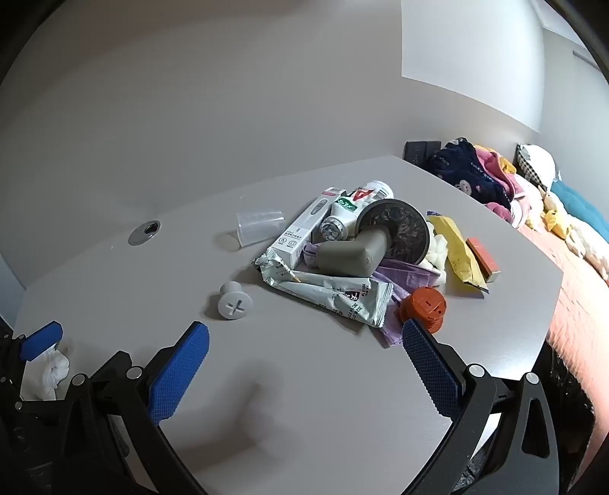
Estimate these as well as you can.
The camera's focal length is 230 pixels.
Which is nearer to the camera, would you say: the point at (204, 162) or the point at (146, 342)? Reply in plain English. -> Pretty sure it's the point at (146, 342).
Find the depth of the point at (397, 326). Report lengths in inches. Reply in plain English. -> Approximately 7.6 inches.
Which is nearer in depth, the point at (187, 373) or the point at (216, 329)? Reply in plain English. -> That's the point at (187, 373).
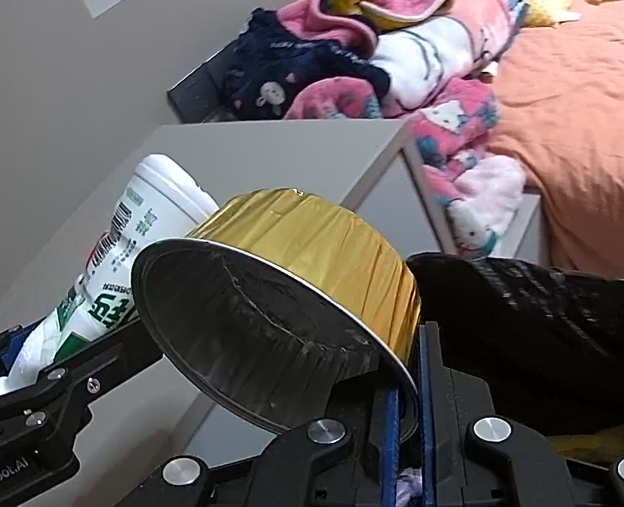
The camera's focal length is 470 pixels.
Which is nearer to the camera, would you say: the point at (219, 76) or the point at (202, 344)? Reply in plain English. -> Pretty sure it's the point at (202, 344).
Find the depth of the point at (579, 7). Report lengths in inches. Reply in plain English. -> Approximately 38.6 inches.
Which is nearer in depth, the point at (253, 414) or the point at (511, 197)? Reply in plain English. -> That's the point at (253, 414).
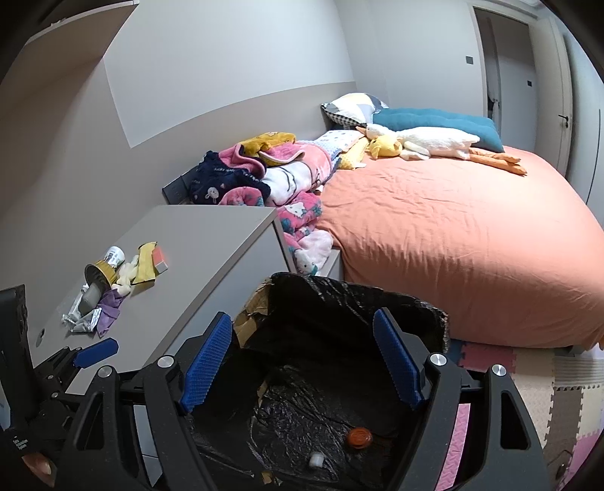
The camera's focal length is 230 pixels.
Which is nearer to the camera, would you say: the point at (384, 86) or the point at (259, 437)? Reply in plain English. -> Pretty sure it's the point at (259, 437).
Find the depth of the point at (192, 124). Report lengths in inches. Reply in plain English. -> Approximately 27.1 inches.
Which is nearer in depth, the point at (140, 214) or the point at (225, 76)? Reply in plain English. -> That's the point at (140, 214).
